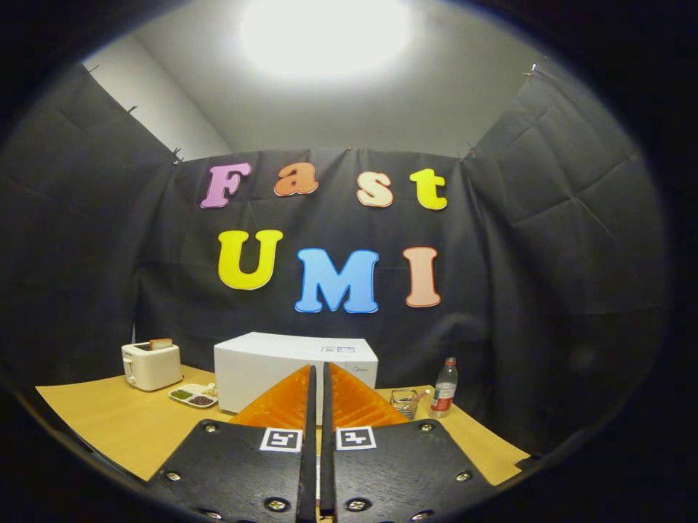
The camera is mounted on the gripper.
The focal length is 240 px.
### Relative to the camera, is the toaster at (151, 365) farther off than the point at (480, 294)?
No

